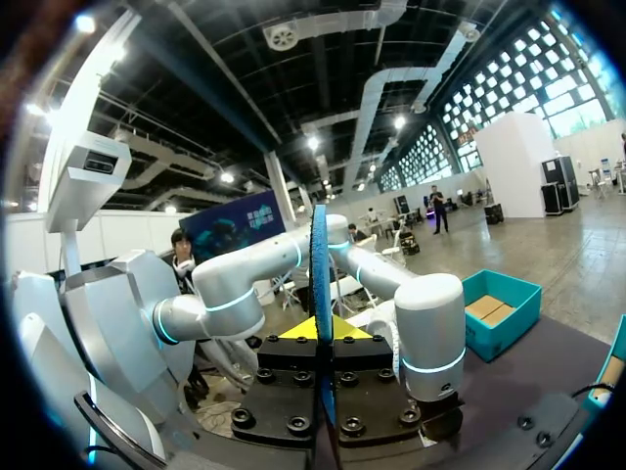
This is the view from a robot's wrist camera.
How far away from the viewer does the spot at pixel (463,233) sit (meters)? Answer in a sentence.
From where the picture was taken, the spot at pixel (463,233) is about 4.59 m away.
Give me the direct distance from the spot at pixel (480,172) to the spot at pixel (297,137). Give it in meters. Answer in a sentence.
Measured in 3D, the distance from the spot at pixel (480,172) to the spot at pixel (297,137) is 6.39 m.
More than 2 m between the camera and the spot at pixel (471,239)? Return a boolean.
True
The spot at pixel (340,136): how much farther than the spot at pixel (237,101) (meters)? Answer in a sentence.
With the spot at pixel (237,101) set to zero depth, the spot at pixel (340,136) sits at 3.01 m.
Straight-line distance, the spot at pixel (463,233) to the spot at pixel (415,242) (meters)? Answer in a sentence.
The straight-line distance between the spot at pixel (463,233) and the spot at pixel (415,242) is 1.47 m.
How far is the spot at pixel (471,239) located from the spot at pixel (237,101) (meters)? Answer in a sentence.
The real-world distance between the spot at pixel (471,239) and the spot at pixel (237,101) is approximately 6.32 m.
